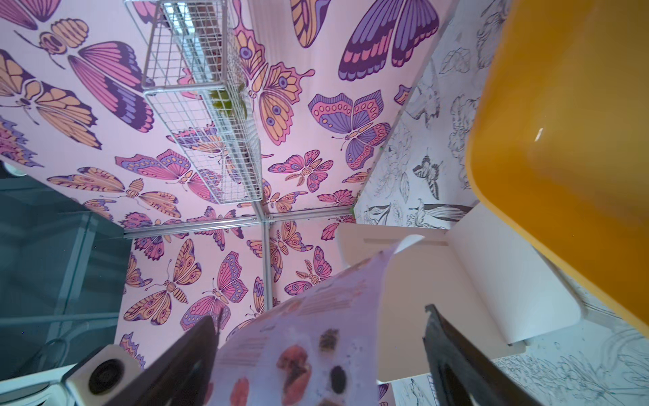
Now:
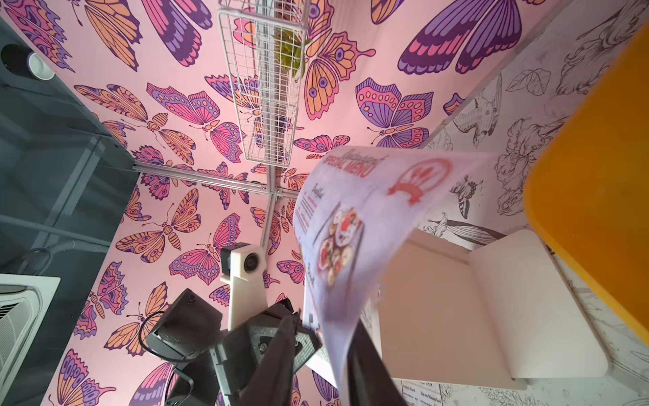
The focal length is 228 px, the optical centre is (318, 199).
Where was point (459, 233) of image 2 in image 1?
[436, 215]
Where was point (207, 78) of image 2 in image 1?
[169, 137]
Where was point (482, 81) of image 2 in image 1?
[420, 67]
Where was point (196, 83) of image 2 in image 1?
[159, 143]
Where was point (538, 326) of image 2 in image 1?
[519, 288]
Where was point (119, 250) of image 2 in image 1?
[128, 321]
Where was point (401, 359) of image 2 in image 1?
[390, 360]
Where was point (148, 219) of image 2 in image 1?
[150, 282]
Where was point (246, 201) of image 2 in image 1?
[241, 236]
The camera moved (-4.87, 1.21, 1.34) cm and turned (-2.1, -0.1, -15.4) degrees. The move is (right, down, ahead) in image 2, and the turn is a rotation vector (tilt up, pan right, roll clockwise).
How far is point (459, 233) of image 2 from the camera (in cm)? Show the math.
Same point in image 1: (436, 215)
Lens distortion: small
Corrected for the turn = (436, 215) rotated by (2.1, 0.1, 15.4) degrees = (429, 237)
Parallax in x = 429 - 459 = -30 px
Pixels from centre = 429 - 318 = 111 px
Depth = (focal length * move right - pixels from centre * move ahead) / parallax = (228 * (-4.87) - 111 * 1.34) / (-30) = (-1110.36 - 148.74) / (-30) = -1259.1 / (-30) = 42.0 cm
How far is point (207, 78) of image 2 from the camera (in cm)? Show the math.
Same point in image 1: (169, 137)
Lens distortion: small, but non-square pixels can throw off triangulation
Estimated depth ≈ 52.3 cm
